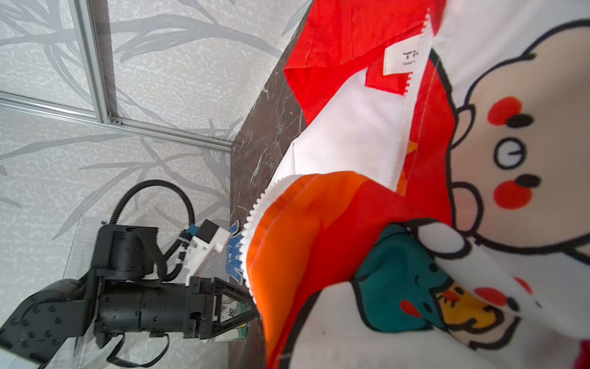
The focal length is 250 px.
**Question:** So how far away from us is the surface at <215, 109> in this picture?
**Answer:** approximately 28.8 inches

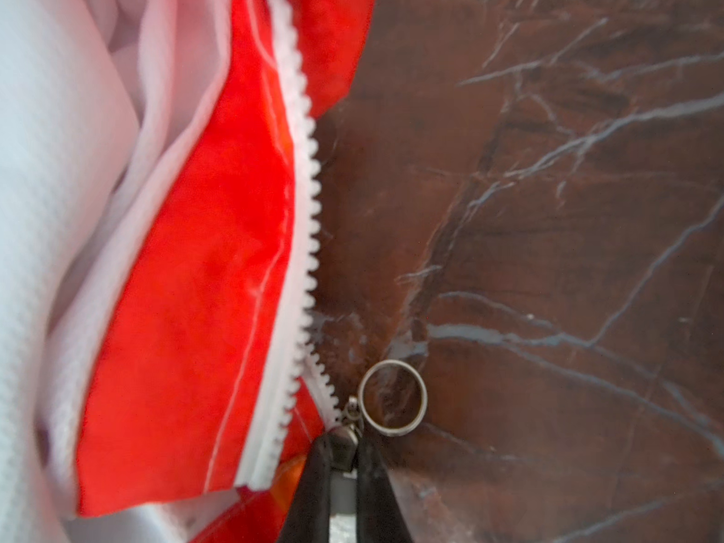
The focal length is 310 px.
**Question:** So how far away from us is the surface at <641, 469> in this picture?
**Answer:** approximately 3.8 inches

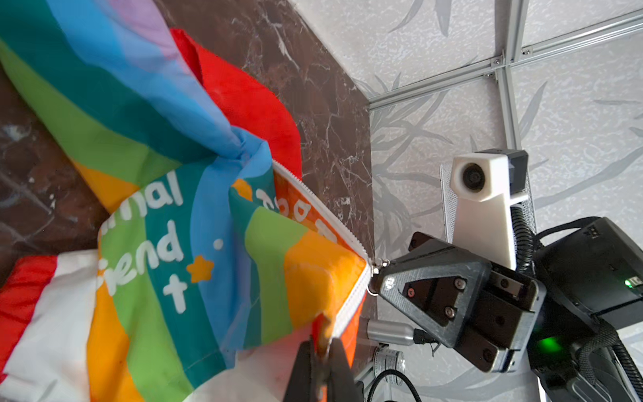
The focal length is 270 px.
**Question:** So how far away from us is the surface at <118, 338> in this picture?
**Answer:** approximately 7.5 inches

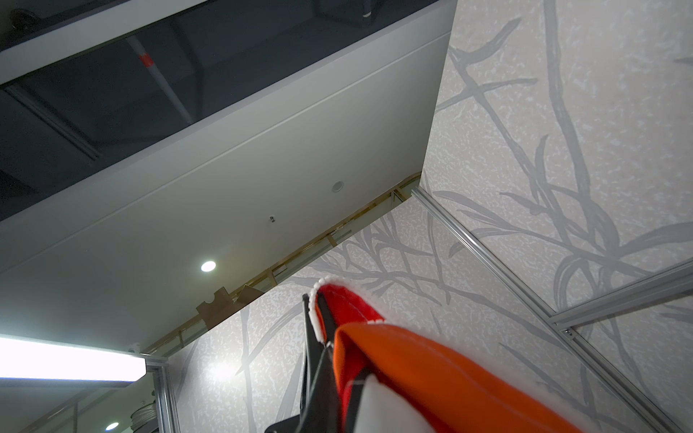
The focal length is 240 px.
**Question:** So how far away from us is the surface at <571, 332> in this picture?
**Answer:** approximately 24.9 inches

